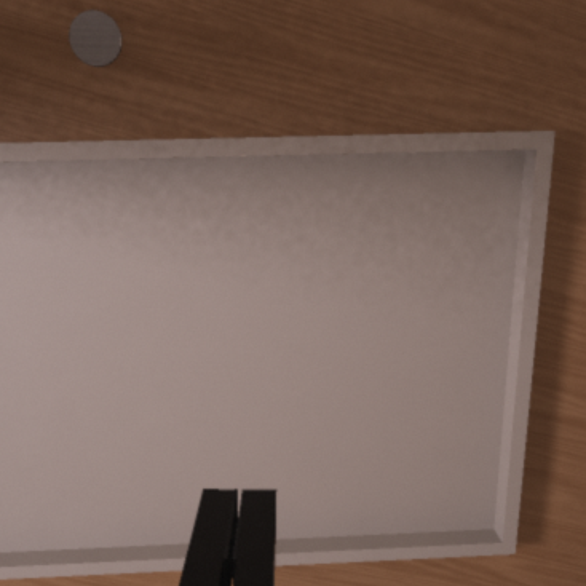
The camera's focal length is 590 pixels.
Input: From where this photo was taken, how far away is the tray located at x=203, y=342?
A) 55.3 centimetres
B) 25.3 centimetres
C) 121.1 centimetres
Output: B
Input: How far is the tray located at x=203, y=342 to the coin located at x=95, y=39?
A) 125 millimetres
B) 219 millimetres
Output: A
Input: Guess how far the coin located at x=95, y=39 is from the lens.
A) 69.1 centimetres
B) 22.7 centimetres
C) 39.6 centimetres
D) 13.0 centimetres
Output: B
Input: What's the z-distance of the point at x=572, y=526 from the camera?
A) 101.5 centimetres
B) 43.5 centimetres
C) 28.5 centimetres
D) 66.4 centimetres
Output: C
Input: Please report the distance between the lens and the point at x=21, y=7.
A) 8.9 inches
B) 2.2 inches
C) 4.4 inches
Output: A
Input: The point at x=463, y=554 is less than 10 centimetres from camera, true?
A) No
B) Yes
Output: A
